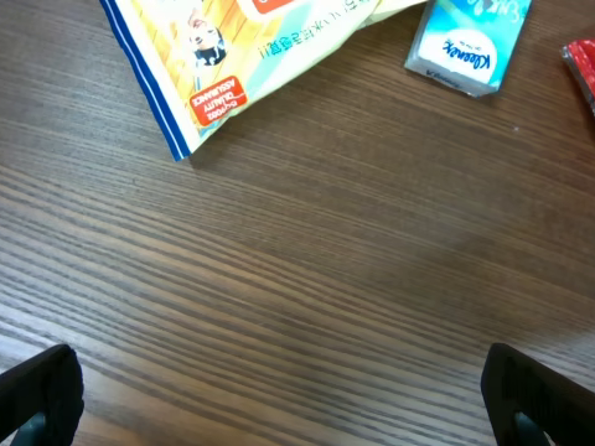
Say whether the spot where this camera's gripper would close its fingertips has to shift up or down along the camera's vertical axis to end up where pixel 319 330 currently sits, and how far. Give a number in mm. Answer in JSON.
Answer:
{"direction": "down", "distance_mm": 35}

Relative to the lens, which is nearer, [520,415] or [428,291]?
[520,415]

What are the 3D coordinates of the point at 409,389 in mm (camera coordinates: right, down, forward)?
(75, 111, 270)

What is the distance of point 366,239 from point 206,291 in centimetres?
10.7

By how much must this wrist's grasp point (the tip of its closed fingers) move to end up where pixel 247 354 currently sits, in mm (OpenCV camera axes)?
(-28, 51, 163)

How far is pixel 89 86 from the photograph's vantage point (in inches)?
9.28

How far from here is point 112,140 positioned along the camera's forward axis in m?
0.239

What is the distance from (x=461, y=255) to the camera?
26.6cm

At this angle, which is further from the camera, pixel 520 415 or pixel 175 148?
pixel 175 148

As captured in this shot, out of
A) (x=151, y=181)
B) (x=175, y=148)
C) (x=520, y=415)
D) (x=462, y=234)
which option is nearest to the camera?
(x=520, y=415)

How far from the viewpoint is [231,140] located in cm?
24.6

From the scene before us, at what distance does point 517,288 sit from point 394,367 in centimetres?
9.7

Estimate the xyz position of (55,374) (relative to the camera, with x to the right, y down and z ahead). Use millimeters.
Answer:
(-52, 33, 83)

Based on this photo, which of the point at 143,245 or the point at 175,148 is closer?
the point at 175,148

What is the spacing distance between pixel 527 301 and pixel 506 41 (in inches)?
6.49

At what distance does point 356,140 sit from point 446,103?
0.062m

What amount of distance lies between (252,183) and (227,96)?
2.36 inches

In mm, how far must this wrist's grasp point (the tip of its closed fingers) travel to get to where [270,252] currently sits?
160

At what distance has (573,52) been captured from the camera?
253 mm

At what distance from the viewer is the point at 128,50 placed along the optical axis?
0.696 feet

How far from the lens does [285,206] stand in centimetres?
25.3

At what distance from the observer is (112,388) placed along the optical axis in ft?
0.826

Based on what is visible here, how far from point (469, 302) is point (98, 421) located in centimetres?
25.4

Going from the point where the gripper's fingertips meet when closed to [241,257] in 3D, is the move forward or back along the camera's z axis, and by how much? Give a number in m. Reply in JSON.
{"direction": "forward", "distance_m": 0.157}

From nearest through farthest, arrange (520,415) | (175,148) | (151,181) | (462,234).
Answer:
(520,415) < (175,148) < (151,181) < (462,234)

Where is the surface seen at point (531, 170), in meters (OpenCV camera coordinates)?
(0.152, -0.034, 0.266)

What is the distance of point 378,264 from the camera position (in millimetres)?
261
